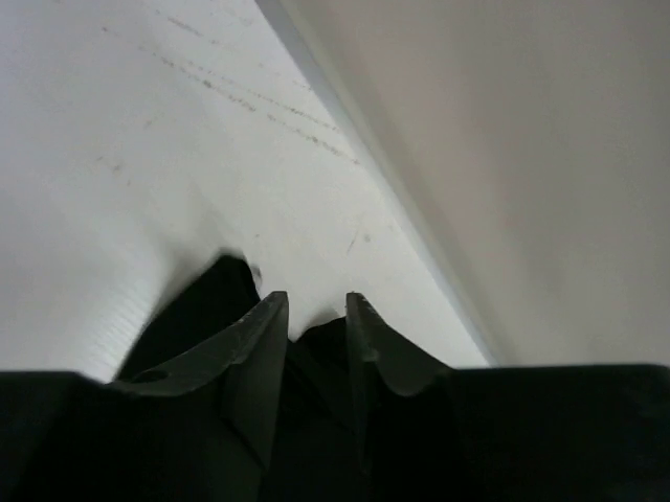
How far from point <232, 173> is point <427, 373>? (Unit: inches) 10.0 in
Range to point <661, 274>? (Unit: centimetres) 33.5 cm
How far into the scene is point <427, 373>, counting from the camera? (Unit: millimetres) 74 mm
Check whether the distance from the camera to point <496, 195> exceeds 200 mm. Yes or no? Yes
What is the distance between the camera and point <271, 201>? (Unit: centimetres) 32.1 cm
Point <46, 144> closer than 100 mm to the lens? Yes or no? No
